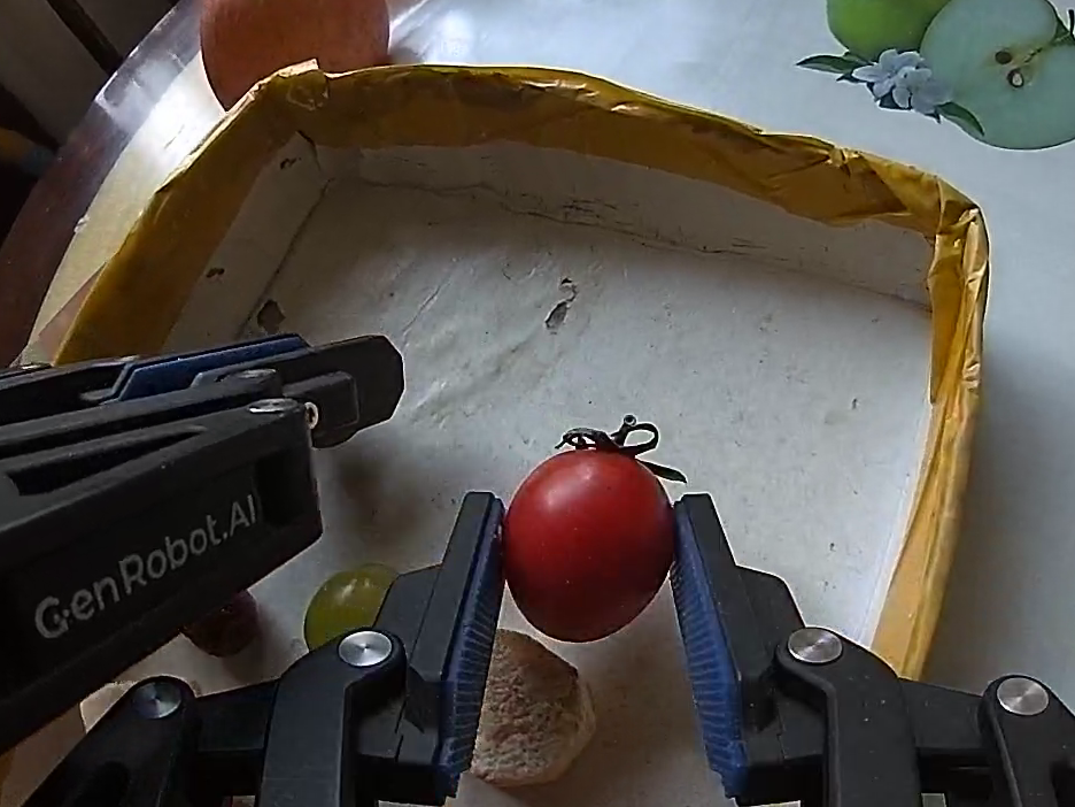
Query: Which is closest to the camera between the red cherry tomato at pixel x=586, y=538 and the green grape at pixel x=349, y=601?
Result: The red cherry tomato.
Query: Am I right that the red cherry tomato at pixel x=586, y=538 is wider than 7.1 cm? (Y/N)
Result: N.
